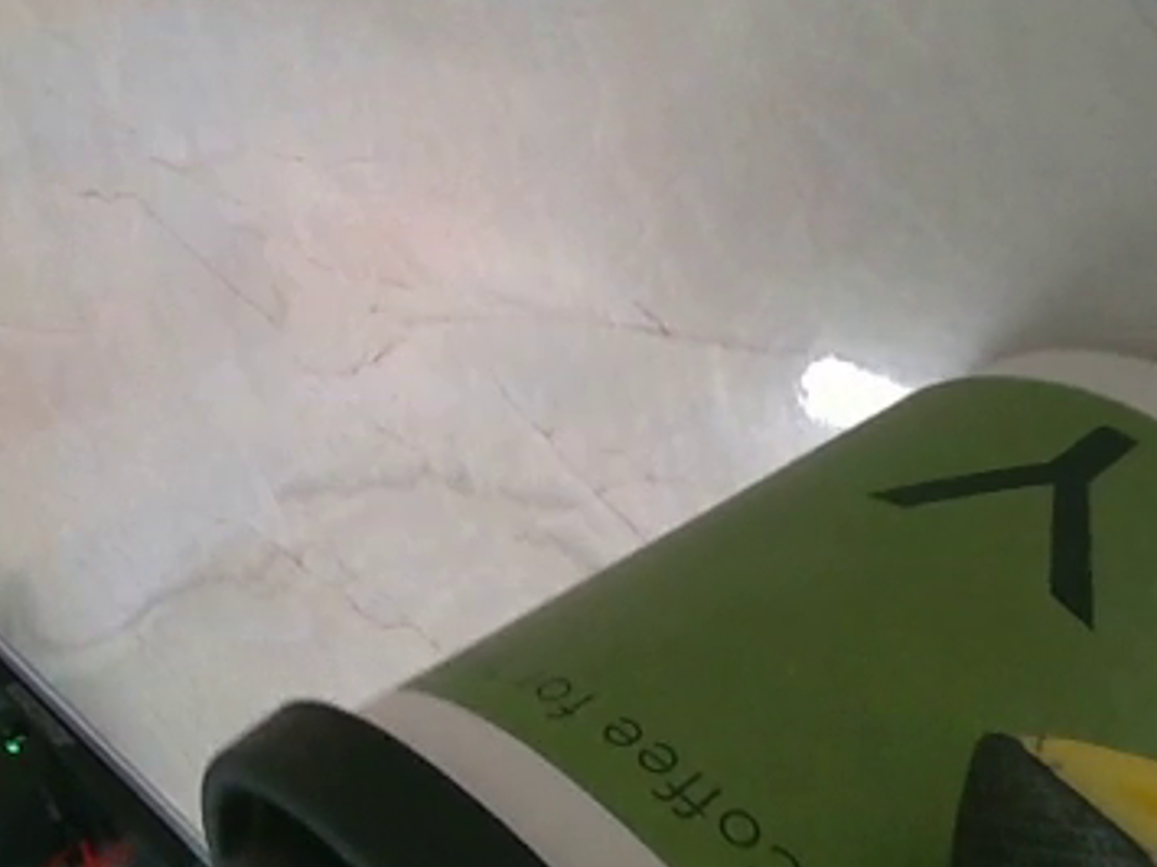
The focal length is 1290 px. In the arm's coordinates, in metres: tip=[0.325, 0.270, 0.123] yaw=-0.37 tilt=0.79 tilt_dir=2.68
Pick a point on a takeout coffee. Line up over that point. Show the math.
Takeout coffee: pixel (875, 682)
Spot straight below the gripper: (455, 810)
Error right in the image ~ 0.015 m
Error up in the image ~ -0.001 m
Image right, in the arm's axes = (cos(yaw), sin(yaw)) = (cos(-0.37), sin(-0.37)) = (0.932, -0.362)
Image up, in the arm's axes = (-sin(yaw), cos(yaw)) = (0.362, 0.932)
Move = error right * image right + error up * image up = 0.015 * (0.932, -0.362) + (-0.001) * (0.362, 0.932) = (0.014, -0.006) m
Target = tip + move = (0.325, 0.270) + (0.014, -0.006) = (0.339, 0.264) m
Length of the move = sqrt(0.014**2 + (-0.006)**2) = 0.015 m
Already lined up (within 0.02 m)? 0.015 < 0.02, so yes
